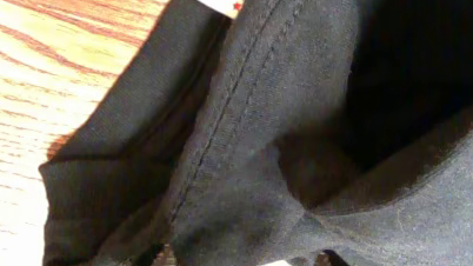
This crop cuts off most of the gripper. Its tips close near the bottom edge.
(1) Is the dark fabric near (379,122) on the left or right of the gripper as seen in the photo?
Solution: right
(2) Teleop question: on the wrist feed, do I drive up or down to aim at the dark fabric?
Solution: up
